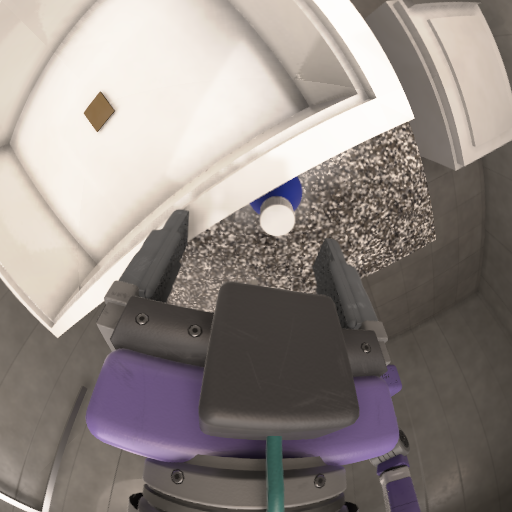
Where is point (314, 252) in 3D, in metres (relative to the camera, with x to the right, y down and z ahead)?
(0.113, -0.007, 0.428)

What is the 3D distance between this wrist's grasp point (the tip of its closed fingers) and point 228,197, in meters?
0.035

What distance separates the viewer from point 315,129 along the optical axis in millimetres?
117

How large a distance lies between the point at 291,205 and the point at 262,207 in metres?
0.028

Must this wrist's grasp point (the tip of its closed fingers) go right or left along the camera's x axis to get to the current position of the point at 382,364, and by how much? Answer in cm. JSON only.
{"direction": "right", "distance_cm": 4.7}

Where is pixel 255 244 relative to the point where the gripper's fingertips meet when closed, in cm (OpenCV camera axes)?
(0.0, -1.0, 26.6)

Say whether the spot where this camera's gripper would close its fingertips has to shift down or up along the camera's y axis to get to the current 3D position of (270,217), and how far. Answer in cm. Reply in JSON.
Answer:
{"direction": "up", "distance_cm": 2.3}

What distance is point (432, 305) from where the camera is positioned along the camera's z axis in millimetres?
1731

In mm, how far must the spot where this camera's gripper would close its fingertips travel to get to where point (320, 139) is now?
80

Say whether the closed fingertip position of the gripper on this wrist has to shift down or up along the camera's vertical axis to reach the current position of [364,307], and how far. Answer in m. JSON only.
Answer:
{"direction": "down", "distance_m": 0.037}

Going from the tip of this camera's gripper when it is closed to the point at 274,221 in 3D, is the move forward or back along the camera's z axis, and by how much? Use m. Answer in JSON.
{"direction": "forward", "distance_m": 0.041}

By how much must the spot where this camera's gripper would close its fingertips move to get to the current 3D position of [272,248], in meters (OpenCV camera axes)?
(0.032, -0.003, 0.269)

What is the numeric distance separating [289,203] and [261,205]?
0.106 feet

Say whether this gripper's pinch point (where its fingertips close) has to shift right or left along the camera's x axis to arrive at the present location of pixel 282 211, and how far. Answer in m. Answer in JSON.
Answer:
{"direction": "right", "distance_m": 0.024}

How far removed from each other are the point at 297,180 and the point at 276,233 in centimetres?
8.3

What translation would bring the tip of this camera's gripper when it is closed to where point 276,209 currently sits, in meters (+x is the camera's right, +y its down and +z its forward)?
(0.018, -0.029, 0.035)

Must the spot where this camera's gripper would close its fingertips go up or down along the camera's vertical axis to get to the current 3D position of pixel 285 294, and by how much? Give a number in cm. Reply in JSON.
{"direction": "down", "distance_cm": 2.1}

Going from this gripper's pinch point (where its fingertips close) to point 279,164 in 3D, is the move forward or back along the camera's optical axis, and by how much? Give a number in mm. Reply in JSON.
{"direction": "back", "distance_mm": 27}

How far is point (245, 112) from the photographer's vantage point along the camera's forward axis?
269mm

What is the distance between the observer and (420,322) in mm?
1873
